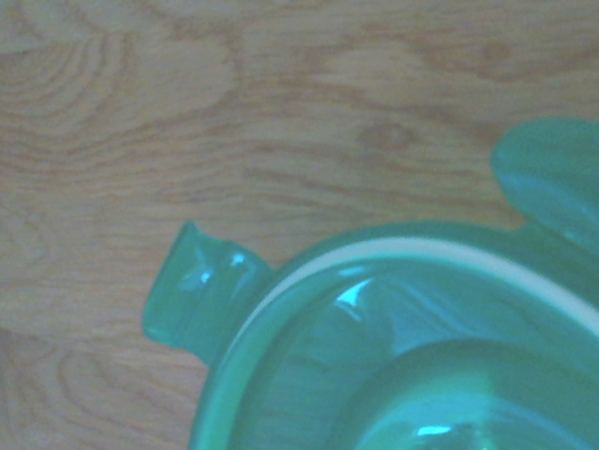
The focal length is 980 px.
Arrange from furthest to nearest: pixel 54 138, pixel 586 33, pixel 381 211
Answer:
pixel 54 138 → pixel 381 211 → pixel 586 33

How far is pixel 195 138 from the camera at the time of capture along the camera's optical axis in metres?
0.26

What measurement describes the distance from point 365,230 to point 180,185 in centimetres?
7.9

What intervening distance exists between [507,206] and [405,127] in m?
0.03

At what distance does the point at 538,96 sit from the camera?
17.7 centimetres

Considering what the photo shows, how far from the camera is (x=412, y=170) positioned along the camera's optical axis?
202mm

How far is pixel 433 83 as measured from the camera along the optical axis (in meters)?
0.20

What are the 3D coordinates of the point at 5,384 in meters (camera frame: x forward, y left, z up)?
(0.362, 0.106, -0.057)

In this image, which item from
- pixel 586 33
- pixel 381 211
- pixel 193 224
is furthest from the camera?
pixel 193 224

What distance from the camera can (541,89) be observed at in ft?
0.58

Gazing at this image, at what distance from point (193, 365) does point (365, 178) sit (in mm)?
85

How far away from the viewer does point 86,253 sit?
0.31 meters

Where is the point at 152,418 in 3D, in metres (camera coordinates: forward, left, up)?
(0.286, 0.042, -0.055)

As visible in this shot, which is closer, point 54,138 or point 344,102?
point 344,102

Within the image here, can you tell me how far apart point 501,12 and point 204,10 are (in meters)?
0.10

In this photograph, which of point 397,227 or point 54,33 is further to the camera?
point 54,33

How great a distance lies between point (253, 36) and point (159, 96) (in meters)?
0.04

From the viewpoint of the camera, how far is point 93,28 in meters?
0.30

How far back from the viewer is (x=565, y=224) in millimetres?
171

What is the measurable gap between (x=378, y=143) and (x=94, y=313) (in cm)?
13.5

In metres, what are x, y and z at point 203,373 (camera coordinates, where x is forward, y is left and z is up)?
(0.265, 0.026, -0.039)

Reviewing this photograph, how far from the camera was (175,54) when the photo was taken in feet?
0.87

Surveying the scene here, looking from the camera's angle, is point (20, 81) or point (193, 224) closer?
point (193, 224)
